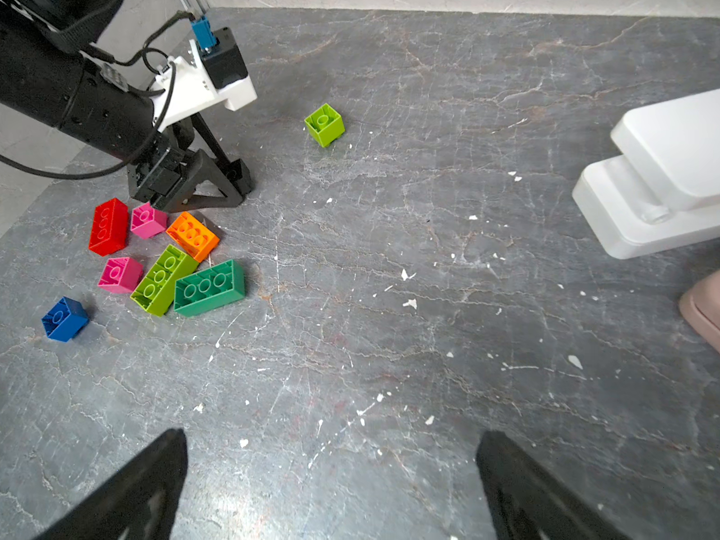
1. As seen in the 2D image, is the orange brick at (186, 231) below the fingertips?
no
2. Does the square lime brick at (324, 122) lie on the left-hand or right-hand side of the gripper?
left
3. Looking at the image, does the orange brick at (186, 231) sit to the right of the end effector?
no
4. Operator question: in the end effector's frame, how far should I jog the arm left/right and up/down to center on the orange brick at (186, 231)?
0.173 m left, then 0.028 m down
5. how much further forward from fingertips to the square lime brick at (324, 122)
around 0.306 m
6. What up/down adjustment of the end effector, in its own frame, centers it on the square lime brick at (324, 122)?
0.075 m up
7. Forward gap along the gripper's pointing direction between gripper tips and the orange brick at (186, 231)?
around 0.259 m
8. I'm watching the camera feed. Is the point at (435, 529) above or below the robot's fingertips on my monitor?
below
